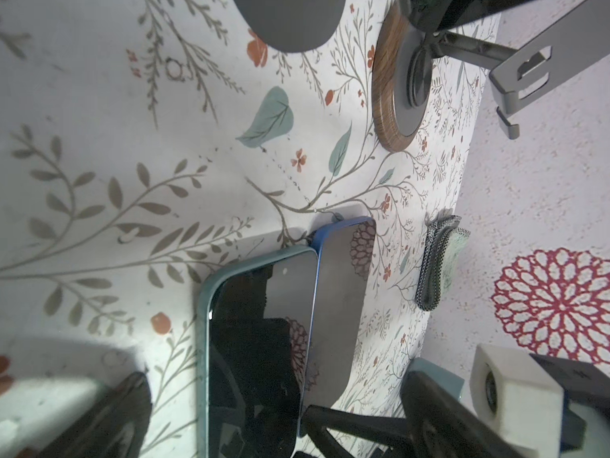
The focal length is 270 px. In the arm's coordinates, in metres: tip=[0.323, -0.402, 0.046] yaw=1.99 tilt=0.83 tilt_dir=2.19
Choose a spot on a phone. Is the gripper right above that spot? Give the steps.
Phone: pixel (256, 297)
Spot straight below the gripper: (240, 349)
Error right in the image ≈ 0.010 m
Error up in the image ≈ 0.018 m
Image right, in the arm's axes = (cos(yaw), sin(yaw)) = (cos(1.99), sin(1.99)) = (-0.407, 0.913)
Image up, in the arm's axes = (-sin(yaw), cos(yaw)) = (-0.913, -0.407)
Move = error right * image right + error up * image up = 0.010 * (-0.407, 0.913) + 0.018 * (-0.913, -0.407) = (-0.021, 0.002) m
Target = tip + move = (0.323, -0.402) + (-0.021, 0.002) = (0.302, -0.400) m
Length of the move = sqrt((-0.021)^2 + 0.002^2) = 0.021 m
Lined up (within 0.02 m)? 0.021 >= 0.02, so no
